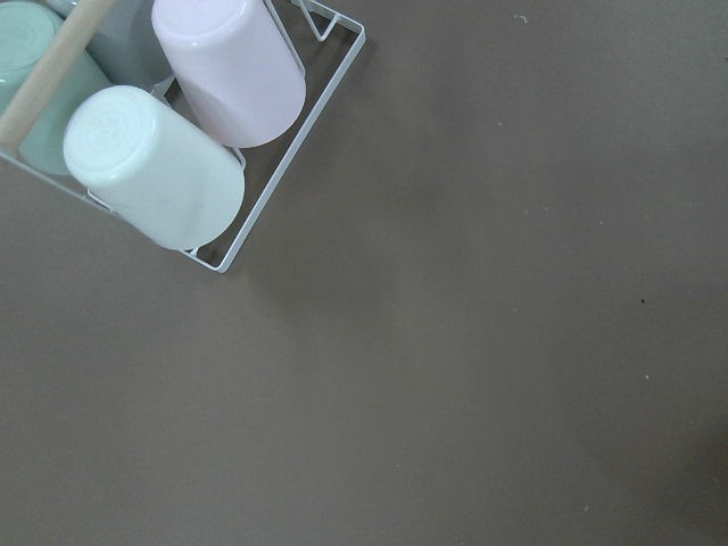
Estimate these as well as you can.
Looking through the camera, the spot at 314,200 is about 41.9 cm away.
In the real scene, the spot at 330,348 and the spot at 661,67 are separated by 33.5 cm, point to point.
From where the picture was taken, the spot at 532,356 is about 38.5 cm away.
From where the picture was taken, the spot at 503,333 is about 38.9 cm away.
